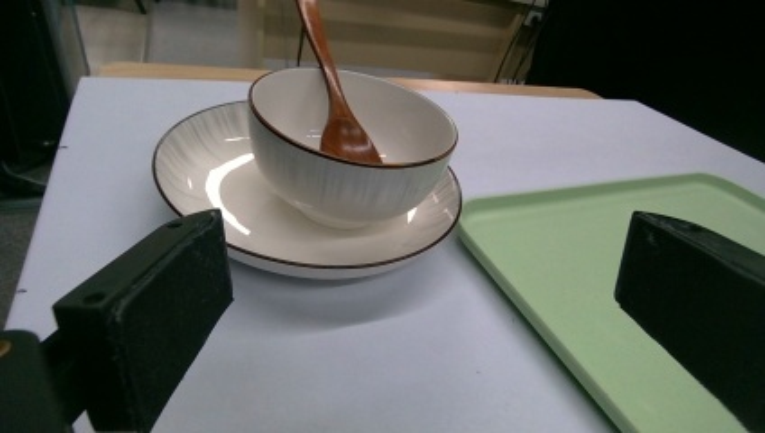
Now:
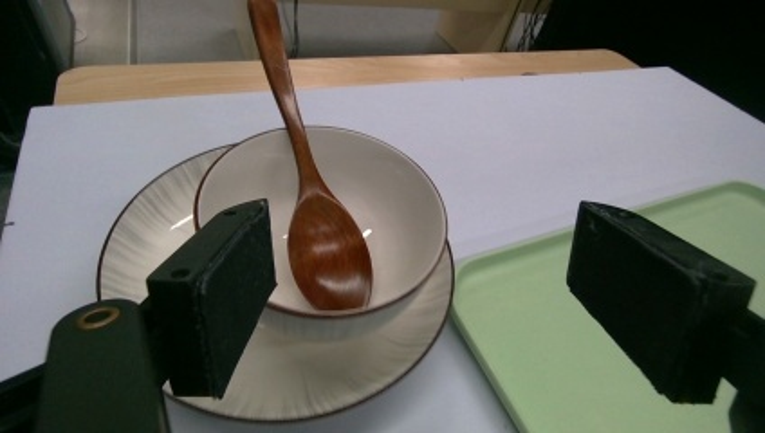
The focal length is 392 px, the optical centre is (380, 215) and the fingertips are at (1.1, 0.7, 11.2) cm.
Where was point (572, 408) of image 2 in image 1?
[575, 311]
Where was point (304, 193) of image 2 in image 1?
[333, 115]
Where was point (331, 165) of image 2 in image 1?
[356, 103]
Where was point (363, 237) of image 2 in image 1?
[379, 156]
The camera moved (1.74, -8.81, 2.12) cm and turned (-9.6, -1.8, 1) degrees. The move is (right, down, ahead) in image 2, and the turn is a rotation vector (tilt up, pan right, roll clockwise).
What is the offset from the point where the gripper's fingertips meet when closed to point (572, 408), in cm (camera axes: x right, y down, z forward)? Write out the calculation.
Match in image 1: (575, 311)
Lens distortion: small
With the camera's turn undone = (575, 311) rotated by (9.6, 1.8, -1) degrees = (586, 241)
Parallax in y = 241 - 408 = -167 px
Pixels from centre = 241 - 215 = 26 px
Depth = (focal length * move down - pixels from centre * move ahead) / parallax = (392 * (-8.81) - 26 * 2.12) / (-167) = (-3453.52 - 55.12) / (-167) = -3508.64 / (-167) = 21.0 cm
Right of the camera ~ 10.4 cm
Down from the camera ~ 10.5 cm
From the fingertips = (right, down, depth) - fingertips = (10.4, 10.5, 21.0) - (1.1, 0.7, 11.2) = (9.3, 9.8, 9.8) cm
Between the fingers? no
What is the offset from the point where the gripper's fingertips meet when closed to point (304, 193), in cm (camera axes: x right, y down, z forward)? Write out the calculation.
Match in image 1: (333, 115)
Lens distortion: small
With the camera's turn undone = (333, 115) rotated by (9.6, 1.8, -1) degrees = (341, 42)
Parallax in y = 42 - 193 = -151 px
Pixels from centre = 42 - 215 = -173 px
Depth = (focal length * move down - pixels from centre * move ahead) / parallax = (392 * (-8.81) - (-173) * 2.12) / (-151) = (-3453.52 - (-366.76)) / (-151) = -3086.76 / (-151) = 20.4 cm
Right of the camera = (x - centre x) * depth / focal length = (304 - 380) * 20.4 / 392 = -4.0 cm
Down from the camera = (y - centre y) * depth / focal length = (193 - 215) * 20.4 / 392 = -1.1 cm
From the fingertips = (right, down, depth) - fingertips = (-4.0, -1.1, 20.4) - (1.1, 0.7, 11.2) = (-5.1, -1.8, 9.2) cm
Between the fingers? no
